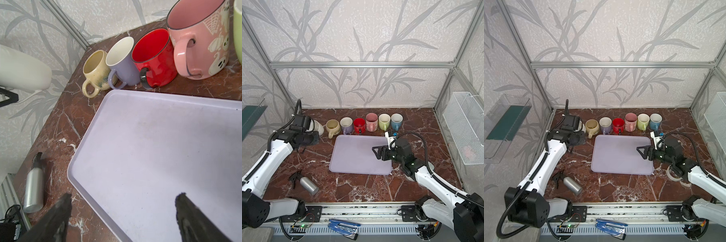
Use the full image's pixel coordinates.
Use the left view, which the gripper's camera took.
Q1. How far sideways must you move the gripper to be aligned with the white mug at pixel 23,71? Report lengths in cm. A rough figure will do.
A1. Left 21cm.

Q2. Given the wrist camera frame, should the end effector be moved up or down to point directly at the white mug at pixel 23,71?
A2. Up.

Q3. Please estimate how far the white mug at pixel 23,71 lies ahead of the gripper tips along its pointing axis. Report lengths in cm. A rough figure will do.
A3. 25cm.

